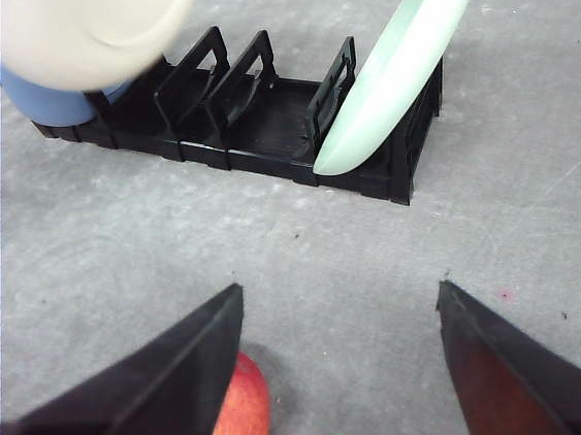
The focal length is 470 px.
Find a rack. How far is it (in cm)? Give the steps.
Position in the image: (223, 118)
Opposite edges: (227, 169), (252, 40)
Span in pixels = sqrt((252 - 227)**2 + (169 - 40)**2) = 131 px
Actual span ~ 11.6 cm
Distance = focal length * actual span / span in pixels = 470 * 11.6 / 131 = 41.6 cm
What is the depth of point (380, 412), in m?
0.276
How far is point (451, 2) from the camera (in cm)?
25.1
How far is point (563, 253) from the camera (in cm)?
32.1
